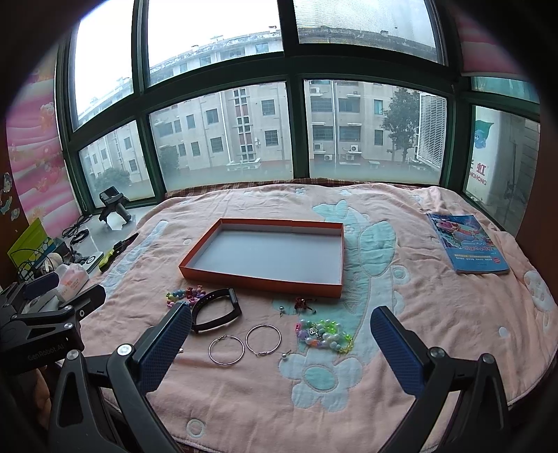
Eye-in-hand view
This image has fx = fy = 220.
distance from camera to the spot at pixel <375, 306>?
Approximately 30 centimeters.
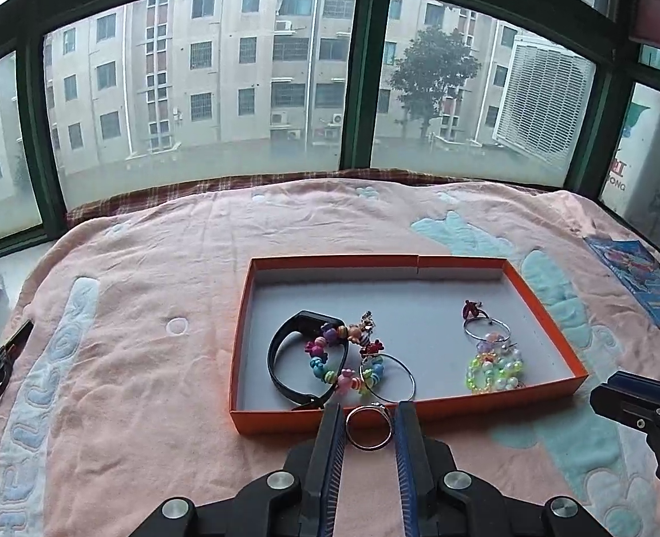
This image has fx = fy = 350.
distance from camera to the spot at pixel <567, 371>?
Approximately 27 centimeters.
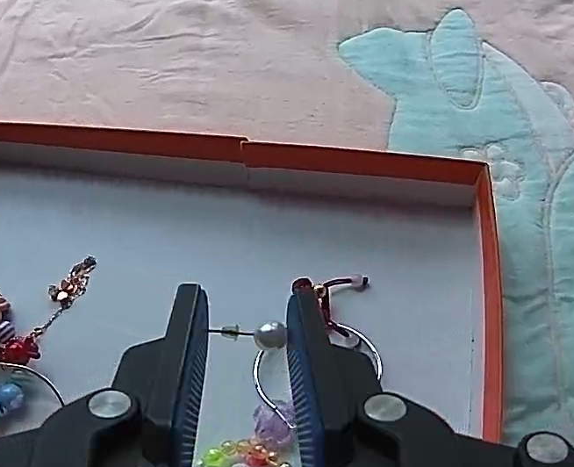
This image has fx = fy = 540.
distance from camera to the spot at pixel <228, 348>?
Approximately 22 centimeters.
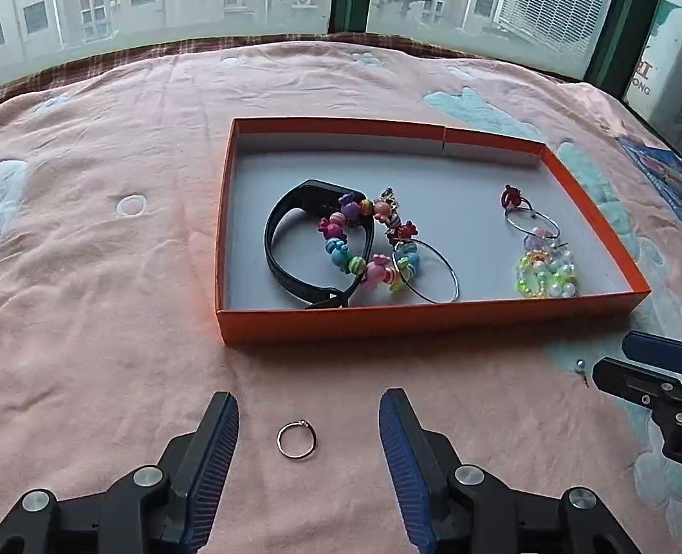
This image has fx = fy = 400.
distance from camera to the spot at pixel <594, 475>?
Approximately 17 centimeters.
